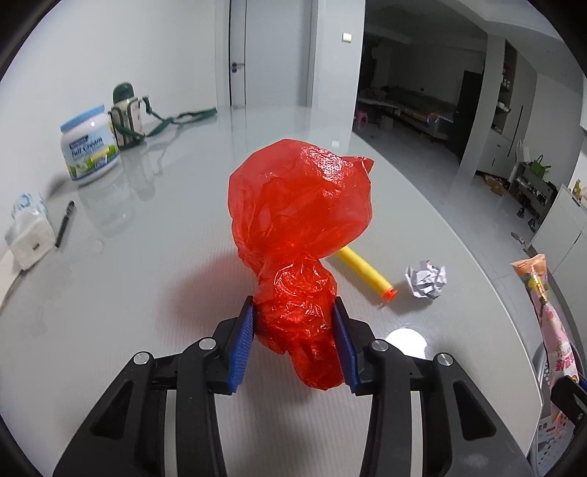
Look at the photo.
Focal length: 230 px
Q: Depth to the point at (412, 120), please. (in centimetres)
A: About 358.9cm from the camera.
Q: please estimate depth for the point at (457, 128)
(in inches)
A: The point at (457, 128) sits about 112.8in away.
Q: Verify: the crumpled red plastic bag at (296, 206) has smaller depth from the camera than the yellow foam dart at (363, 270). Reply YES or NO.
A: YES
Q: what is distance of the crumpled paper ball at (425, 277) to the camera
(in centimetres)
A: Its depth is about 16.3cm.
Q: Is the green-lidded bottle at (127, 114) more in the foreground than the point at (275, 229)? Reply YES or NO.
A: NO
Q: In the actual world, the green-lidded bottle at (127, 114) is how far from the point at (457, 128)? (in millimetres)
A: I'd say 4589mm.
